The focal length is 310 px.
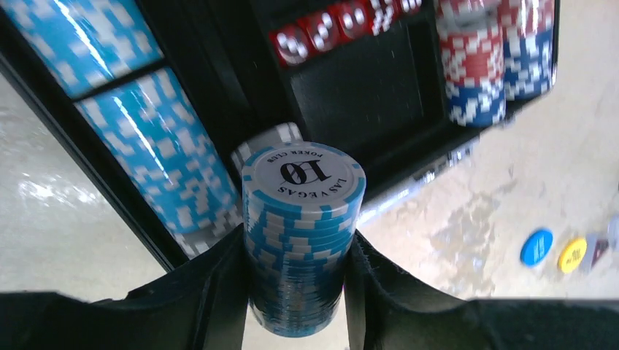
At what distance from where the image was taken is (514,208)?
334mm

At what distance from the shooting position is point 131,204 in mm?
142

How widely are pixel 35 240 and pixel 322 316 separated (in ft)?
0.511

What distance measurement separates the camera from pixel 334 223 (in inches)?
3.69

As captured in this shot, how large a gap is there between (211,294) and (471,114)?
192 millimetres

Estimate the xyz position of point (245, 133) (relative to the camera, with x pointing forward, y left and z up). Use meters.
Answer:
(0.163, 0.036, 0.023)

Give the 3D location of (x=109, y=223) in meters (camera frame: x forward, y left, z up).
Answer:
(0.173, 0.115, -0.026)

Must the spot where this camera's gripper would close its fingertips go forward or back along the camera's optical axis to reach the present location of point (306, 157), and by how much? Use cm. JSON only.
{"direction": "back", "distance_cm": 3.9}

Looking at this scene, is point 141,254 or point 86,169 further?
point 141,254

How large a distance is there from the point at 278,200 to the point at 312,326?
0.061m

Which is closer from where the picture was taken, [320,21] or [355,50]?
[320,21]

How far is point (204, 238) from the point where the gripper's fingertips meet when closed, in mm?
45

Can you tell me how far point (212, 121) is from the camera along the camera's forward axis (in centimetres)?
15.4

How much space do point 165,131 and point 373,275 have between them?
0.098m

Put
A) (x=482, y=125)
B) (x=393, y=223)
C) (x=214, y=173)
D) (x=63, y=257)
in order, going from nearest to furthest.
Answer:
(x=214, y=173), (x=63, y=257), (x=482, y=125), (x=393, y=223)

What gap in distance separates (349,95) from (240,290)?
13.5 cm

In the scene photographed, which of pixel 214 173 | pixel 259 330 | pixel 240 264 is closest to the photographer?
pixel 240 264

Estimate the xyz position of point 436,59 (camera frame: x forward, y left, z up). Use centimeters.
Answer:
(19.5, -7.7, 7.4)

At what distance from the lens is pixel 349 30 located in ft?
0.537

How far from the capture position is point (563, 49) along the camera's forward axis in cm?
28.1

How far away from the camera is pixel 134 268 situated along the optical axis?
18.8 centimetres

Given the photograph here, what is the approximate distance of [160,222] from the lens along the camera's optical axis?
0.495ft

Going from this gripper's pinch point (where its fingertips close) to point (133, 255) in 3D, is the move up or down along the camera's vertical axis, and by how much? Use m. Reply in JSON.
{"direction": "down", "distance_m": 0.022}

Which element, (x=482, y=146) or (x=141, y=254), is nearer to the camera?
(x=141, y=254)

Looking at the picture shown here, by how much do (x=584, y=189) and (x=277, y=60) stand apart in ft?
1.389

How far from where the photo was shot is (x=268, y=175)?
100 millimetres

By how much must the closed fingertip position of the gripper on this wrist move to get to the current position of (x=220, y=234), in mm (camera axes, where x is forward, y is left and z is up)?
(3, 37, -3)
